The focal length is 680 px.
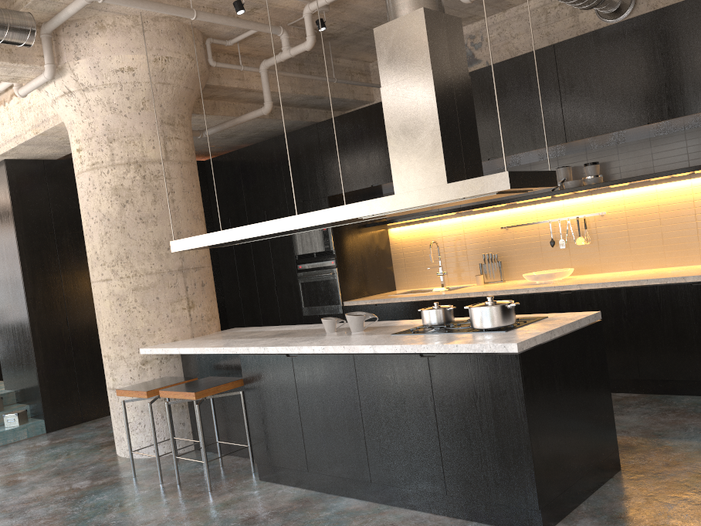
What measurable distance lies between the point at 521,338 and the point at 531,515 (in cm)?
87

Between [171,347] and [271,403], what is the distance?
3.93 feet

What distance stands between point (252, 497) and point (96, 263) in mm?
2627

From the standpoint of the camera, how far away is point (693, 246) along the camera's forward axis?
6228 mm

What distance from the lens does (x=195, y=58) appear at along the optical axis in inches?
238

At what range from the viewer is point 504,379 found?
3.36 metres

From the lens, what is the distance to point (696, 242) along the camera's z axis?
621 centimetres

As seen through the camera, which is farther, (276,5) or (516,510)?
(276,5)

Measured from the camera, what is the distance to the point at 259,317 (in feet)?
29.2

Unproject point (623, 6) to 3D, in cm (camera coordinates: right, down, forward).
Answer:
(250, -235, 632)

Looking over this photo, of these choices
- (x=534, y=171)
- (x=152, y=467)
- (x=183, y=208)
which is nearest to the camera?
(x=534, y=171)

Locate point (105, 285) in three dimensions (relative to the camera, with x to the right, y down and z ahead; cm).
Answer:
(-210, 19, 587)

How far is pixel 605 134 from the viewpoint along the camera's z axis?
5.65m

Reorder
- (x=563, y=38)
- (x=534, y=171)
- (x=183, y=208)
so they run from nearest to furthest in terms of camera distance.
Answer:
(x=534, y=171) < (x=183, y=208) < (x=563, y=38)

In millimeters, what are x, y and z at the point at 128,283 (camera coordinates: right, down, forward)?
(-1881, 177, 5794)

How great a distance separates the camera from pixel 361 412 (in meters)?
4.03

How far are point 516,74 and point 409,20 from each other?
255cm

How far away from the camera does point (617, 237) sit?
21.9 ft

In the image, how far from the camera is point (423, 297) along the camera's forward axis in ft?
23.3

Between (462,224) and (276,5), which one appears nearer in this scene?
(276,5)

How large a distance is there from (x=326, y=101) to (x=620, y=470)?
18.1ft

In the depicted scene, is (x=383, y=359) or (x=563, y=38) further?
(x=563, y=38)

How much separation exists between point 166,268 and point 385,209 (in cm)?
257
